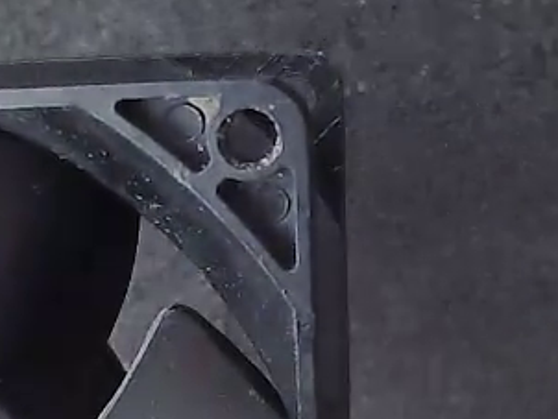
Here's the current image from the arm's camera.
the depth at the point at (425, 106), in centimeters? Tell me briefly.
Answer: I'd say 18.5 cm.
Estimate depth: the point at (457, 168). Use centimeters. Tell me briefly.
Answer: It's 18.5 cm away.
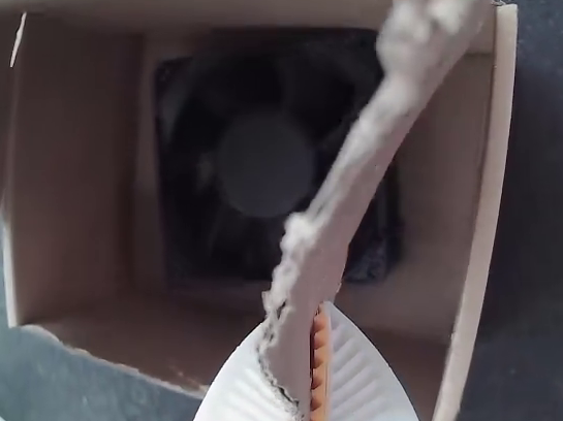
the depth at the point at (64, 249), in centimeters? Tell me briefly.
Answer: I'd say 25.7 cm.
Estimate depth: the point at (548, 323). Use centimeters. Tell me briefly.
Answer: It's 21.9 cm away.
